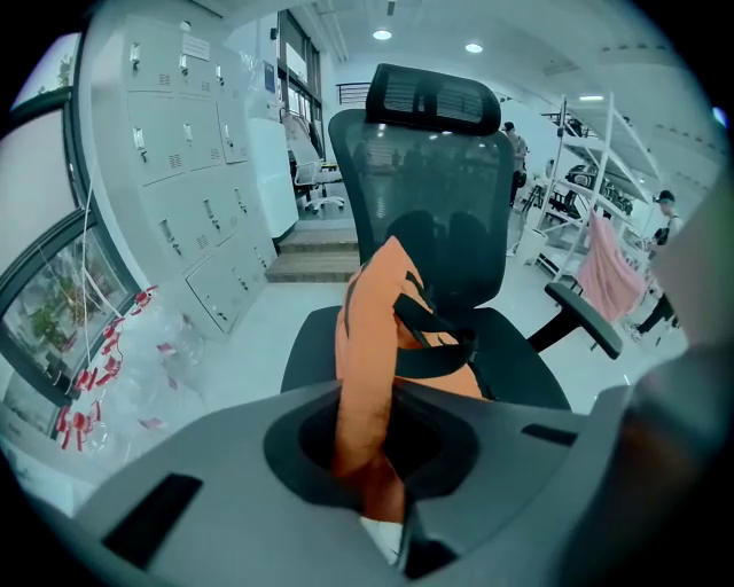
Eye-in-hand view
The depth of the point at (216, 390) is 68.6 cm.
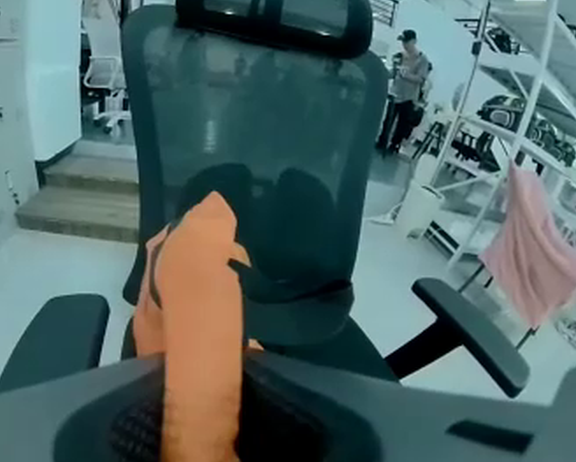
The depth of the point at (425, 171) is 215.2 cm.
